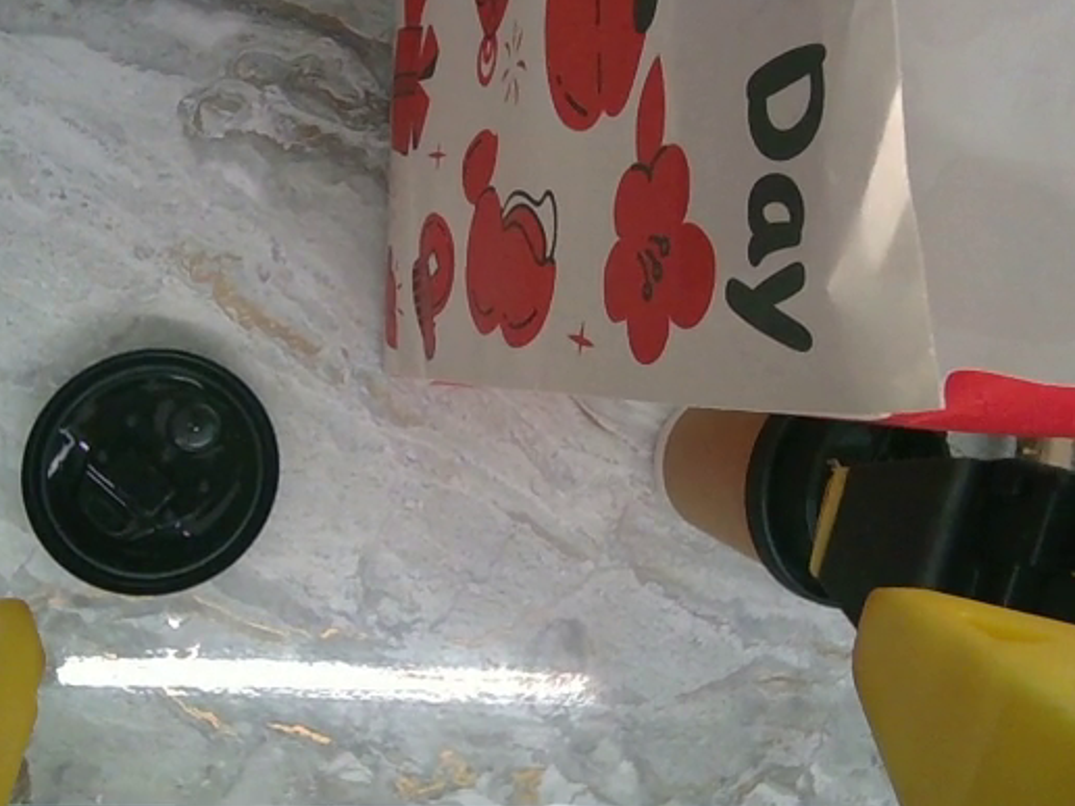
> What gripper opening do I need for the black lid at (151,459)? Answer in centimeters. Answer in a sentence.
It's about 8.9 cm across.
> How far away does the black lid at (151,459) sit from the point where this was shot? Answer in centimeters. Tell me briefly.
Around 31.5 cm.
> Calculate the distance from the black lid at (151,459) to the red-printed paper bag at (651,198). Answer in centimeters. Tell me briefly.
Close to 23.9 cm.
